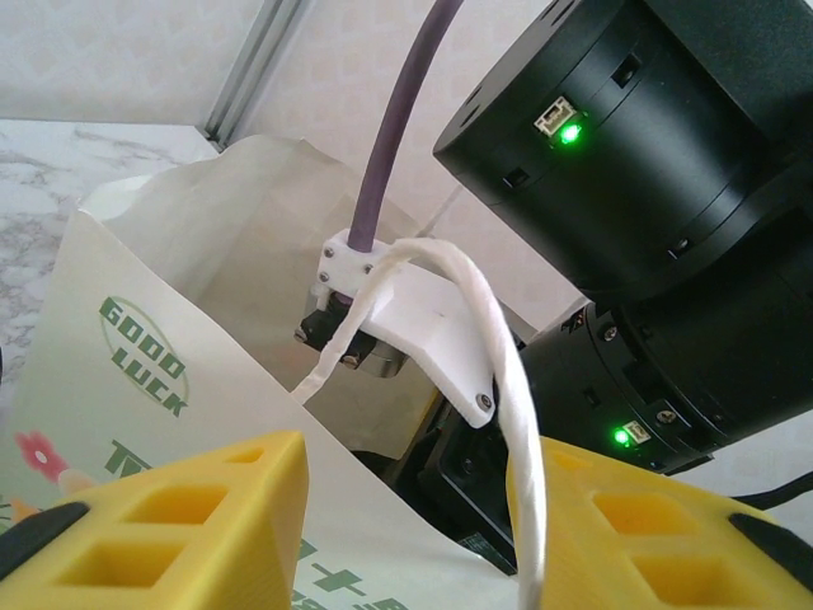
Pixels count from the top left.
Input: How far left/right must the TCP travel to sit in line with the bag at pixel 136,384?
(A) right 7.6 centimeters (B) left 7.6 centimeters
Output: B
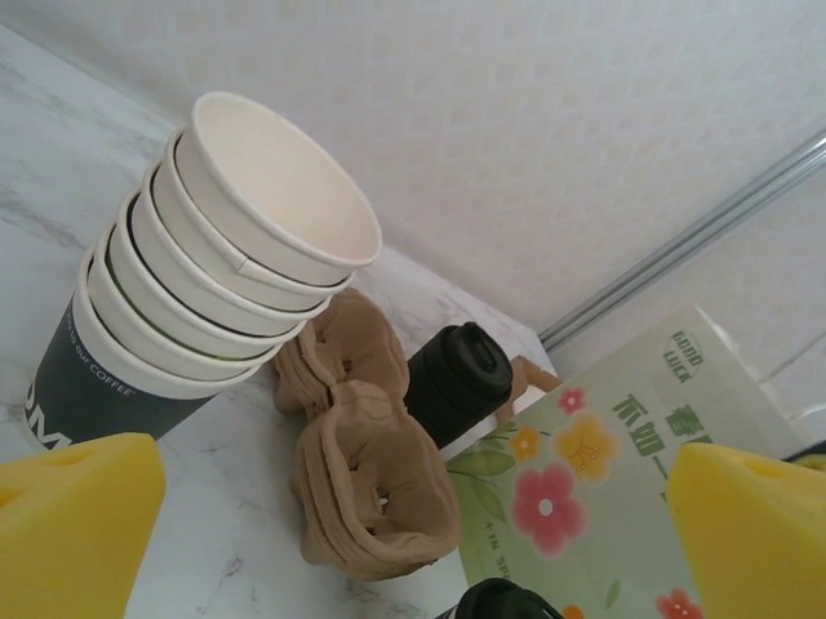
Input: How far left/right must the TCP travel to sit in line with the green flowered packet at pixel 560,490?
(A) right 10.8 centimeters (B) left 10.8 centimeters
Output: A
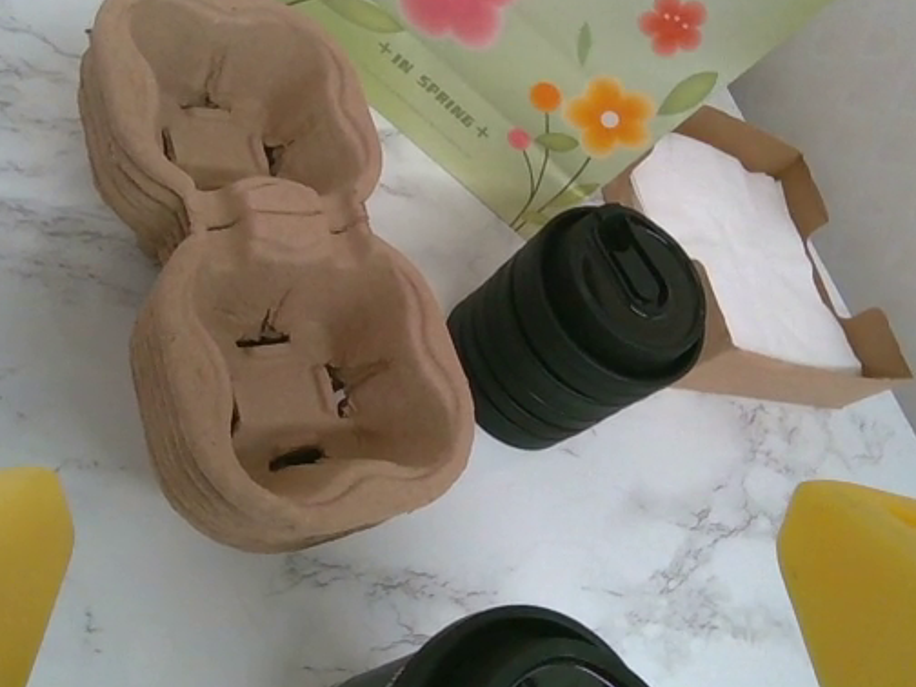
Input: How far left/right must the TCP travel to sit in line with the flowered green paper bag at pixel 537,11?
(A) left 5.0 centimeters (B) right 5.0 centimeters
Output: B
